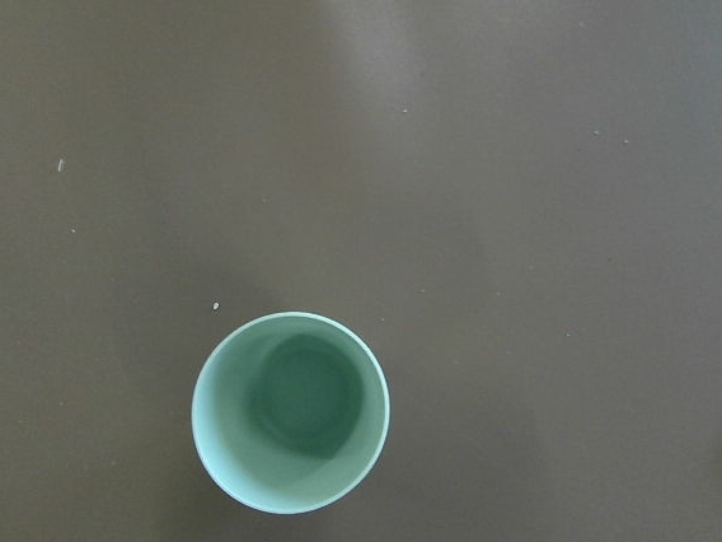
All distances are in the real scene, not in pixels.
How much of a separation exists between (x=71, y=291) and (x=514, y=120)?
0.259 meters

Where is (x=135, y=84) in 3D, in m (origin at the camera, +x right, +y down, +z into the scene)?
(-0.125, -0.103, 0.332)

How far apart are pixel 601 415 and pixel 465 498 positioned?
0.085 m

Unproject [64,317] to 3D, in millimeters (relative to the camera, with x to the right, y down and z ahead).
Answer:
(-156, 24, 314)

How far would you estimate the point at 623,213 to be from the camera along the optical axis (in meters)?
0.329

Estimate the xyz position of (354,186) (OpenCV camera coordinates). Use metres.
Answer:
(-0.004, -0.047, 0.327)

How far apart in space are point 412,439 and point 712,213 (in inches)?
8.31

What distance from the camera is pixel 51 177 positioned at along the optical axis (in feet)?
1.062

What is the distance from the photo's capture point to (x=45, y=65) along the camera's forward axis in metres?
0.332

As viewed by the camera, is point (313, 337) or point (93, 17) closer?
point (313, 337)

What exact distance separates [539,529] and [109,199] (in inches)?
11.33

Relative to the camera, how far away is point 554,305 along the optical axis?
321 mm

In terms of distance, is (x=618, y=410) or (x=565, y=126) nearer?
(x=618, y=410)

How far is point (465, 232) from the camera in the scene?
325 mm

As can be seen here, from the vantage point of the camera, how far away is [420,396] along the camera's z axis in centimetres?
31.3

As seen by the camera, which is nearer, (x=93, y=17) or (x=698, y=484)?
(x=698, y=484)

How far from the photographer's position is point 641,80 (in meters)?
0.339

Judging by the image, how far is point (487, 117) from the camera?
33.4cm

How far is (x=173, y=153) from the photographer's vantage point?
327mm

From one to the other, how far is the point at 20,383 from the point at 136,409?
0.061 metres

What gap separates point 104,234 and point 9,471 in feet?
0.426
